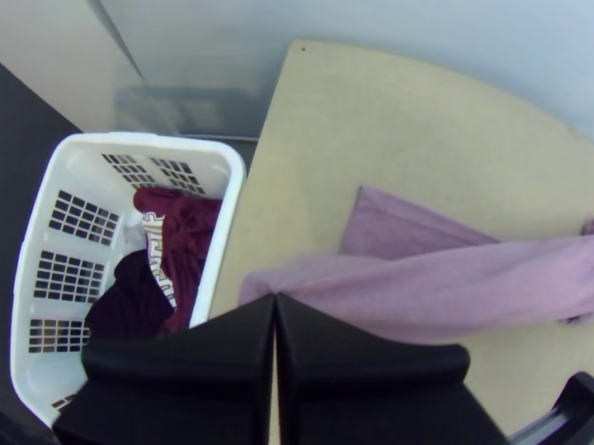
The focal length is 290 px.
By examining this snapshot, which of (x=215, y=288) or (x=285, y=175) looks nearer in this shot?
(x=215, y=288)

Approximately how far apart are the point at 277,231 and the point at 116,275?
44.0 cm

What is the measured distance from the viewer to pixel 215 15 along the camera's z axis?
1.312 ft

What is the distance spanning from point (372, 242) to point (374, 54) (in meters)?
0.318

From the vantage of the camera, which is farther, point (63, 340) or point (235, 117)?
point (235, 117)

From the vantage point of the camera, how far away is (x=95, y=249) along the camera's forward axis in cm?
53.0

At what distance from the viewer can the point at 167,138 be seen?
0.378 meters

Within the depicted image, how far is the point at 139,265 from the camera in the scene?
531 millimetres

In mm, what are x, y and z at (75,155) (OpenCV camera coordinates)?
(-426, -135, 419)

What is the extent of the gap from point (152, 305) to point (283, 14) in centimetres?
60.9

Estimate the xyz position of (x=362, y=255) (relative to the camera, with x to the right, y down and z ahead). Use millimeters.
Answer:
(75, 37, 318)

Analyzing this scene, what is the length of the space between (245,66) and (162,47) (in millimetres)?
195

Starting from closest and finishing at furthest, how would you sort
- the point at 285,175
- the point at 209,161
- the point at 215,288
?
the point at 215,288 → the point at 285,175 → the point at 209,161

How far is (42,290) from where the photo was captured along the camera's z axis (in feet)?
1.260

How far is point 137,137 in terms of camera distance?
381 mm

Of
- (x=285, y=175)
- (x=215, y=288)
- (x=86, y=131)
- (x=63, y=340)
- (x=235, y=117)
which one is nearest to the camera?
(x=215, y=288)

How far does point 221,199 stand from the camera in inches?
19.83

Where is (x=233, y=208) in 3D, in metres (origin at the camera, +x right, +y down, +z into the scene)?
(-0.079, -0.017, 0.345)

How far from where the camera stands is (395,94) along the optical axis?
378mm

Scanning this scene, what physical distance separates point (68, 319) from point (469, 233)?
2.496ft

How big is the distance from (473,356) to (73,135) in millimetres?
732

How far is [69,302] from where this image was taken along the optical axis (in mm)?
458

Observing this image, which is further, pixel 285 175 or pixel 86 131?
pixel 86 131
